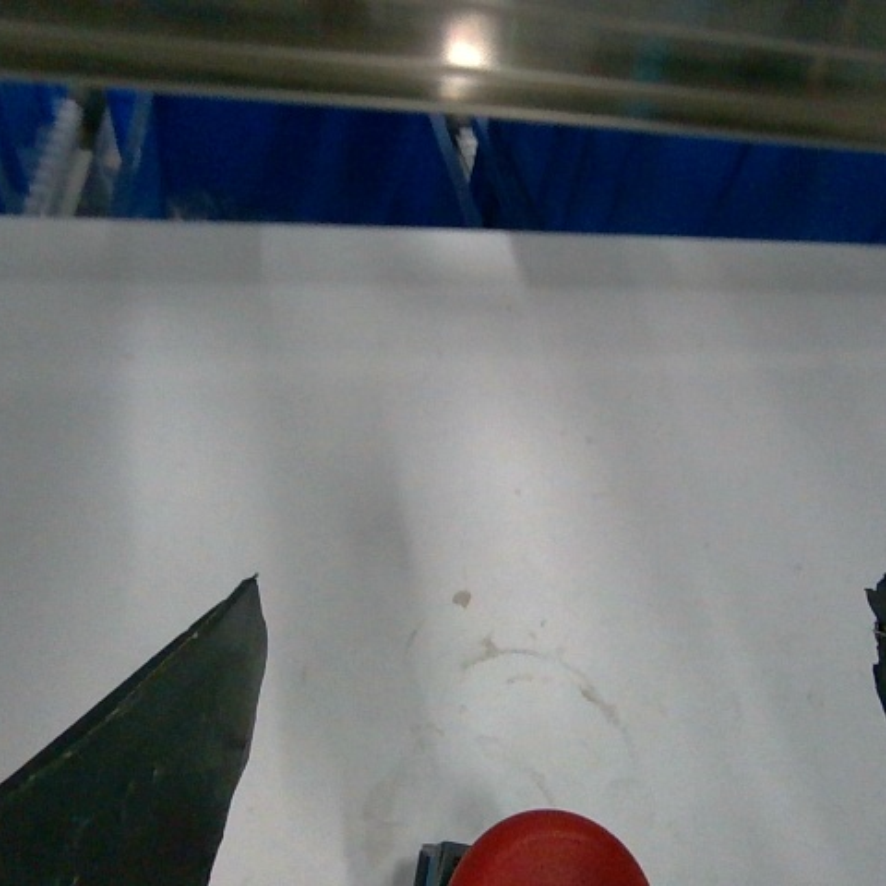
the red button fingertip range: 5 centimetres
